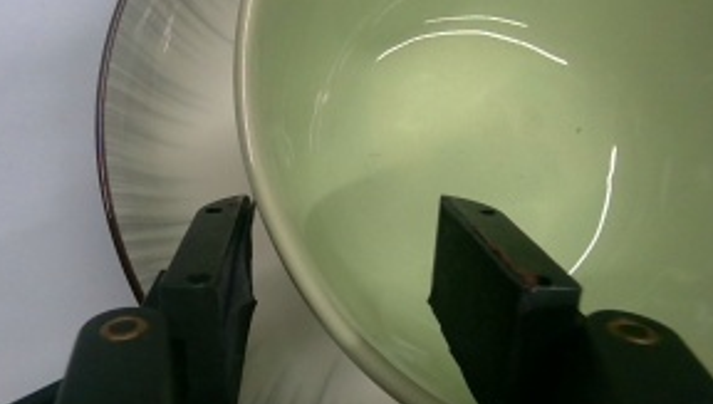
[request] Where along the depth axis is pixel <513, 316>, counting from the camera?
[reply] 7.3cm
[request] At what distance from the camera does the pale ribbed plate at <164, 102> appear?
[reply] 12.5cm
[request] Pixel <65, 219> and pixel <476, 53>: how much farther off is the second one?
[reply] 2.0cm
